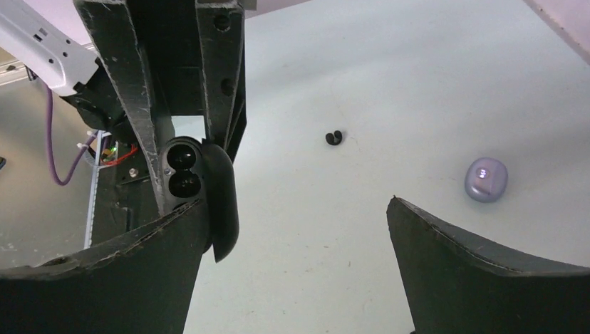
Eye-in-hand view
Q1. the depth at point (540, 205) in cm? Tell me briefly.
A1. Somewhere near 39 cm.

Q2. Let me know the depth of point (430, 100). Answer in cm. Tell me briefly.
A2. Roughly 50 cm.

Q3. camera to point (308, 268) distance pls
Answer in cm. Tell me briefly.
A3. It's about 40 cm away.

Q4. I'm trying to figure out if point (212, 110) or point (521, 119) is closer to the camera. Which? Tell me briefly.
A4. The closer one is point (212, 110).

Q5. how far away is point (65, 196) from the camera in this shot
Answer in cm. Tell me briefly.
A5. Depth: 51 cm.

